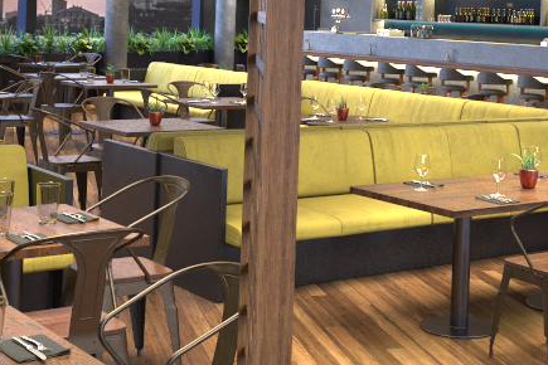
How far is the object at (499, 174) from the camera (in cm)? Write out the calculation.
Endpoints: (497, 158), (501, 194)
Actual size ≈ 20.6 cm
Apparent size = sqrt((501 - 497)^2 + (194 - 158)^2) = 36 px
Focal length ≈ 1120 px
Depth = focal length * actual size / apparent size = 1120 * 20.6 / 36 = 640.9 cm
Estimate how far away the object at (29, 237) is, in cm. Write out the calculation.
Endpoints: (5, 235), (49, 240)
Actual size ≈ 18.3 cm
Apparent size = sqrt((49 - 5)^2 + (240 - 235)^2) = 44 px
Depth = focal length * actual size / apparent size = 1120 * 18.3 / 44 = 465.8 cm
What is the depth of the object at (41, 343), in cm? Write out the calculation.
Endpoints: (3, 354), (69, 348)
Actual size ≈ 18.6 cm
Apparent size = sqrt((69 - 3)^2 + (354 - 348)^2) = 66 px
Depth = focal length * actual size / apparent size = 1120 * 18.6 / 66 = 315.6 cm
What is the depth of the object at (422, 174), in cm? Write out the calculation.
Endpoints: (422, 153), (422, 191)
Actual size ≈ 21.4 cm
Apparent size = 191 - 153 = 38 px
Depth = focal length * actual size / apparent size = 1120 * 21.4 / 38 = 630.7 cm
